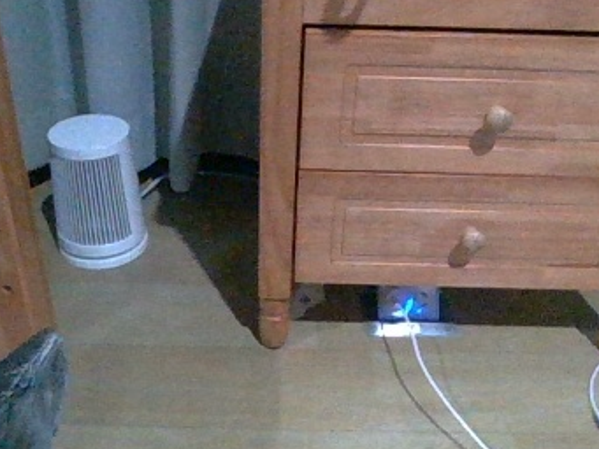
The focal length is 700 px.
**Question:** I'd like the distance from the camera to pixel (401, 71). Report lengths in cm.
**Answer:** 69 cm.

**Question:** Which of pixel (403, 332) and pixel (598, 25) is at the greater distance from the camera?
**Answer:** Pixel (403, 332).

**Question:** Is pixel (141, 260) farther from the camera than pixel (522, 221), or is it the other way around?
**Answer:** Pixel (141, 260).

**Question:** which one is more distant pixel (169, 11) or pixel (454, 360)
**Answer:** Pixel (169, 11).

